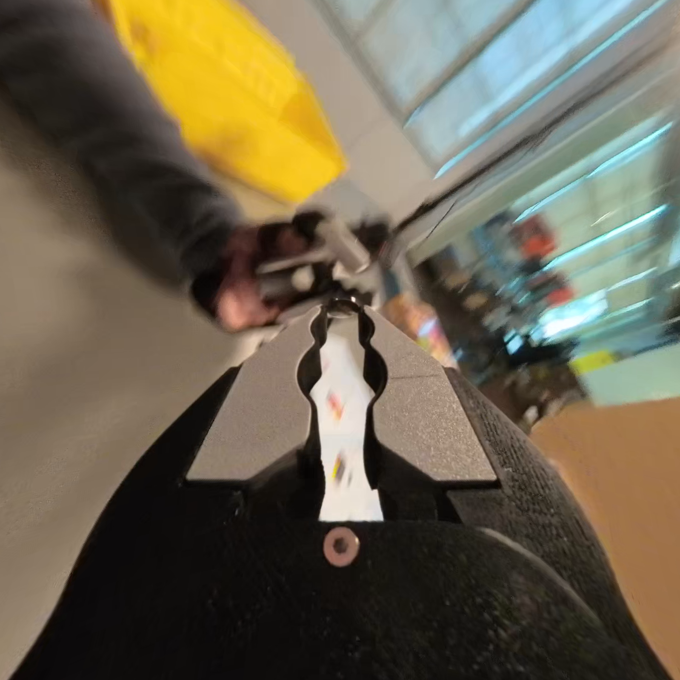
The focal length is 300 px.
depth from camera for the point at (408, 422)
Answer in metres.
0.077 metres
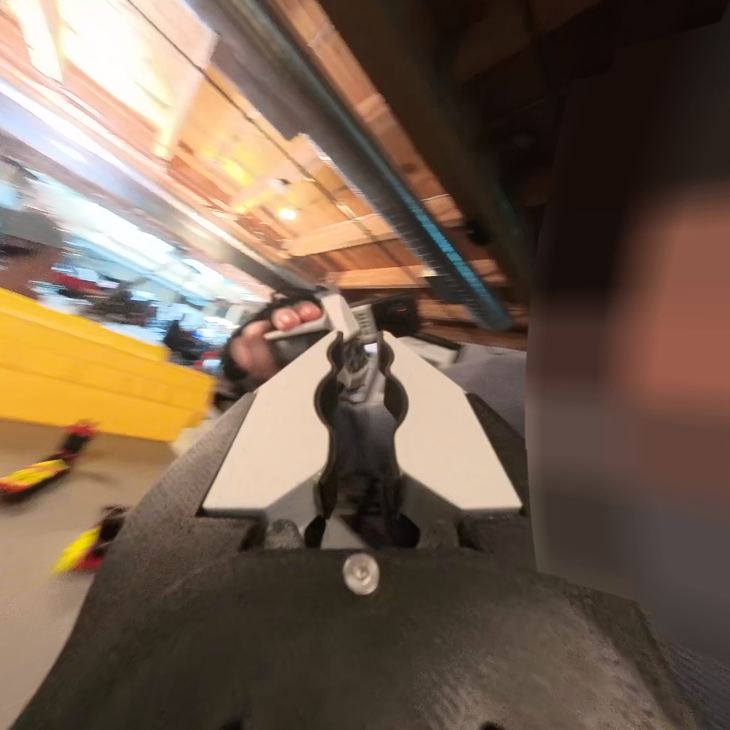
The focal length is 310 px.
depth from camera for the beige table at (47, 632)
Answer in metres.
0.139 metres
